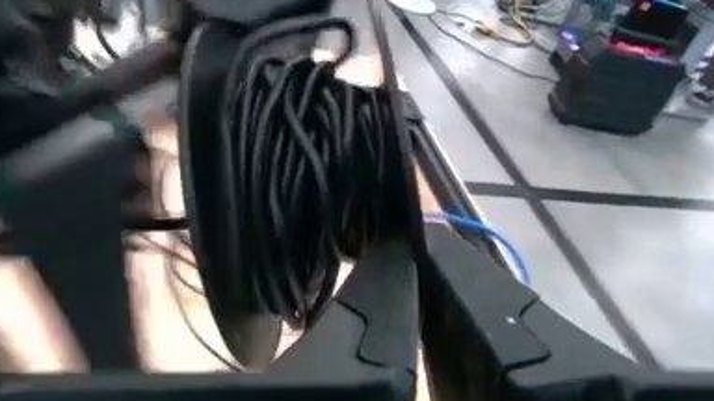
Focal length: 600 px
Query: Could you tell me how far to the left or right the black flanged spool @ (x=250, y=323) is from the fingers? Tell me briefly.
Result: Close to 3.2 cm left.
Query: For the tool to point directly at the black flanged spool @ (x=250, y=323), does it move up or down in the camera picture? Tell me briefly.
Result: Needs to go down.
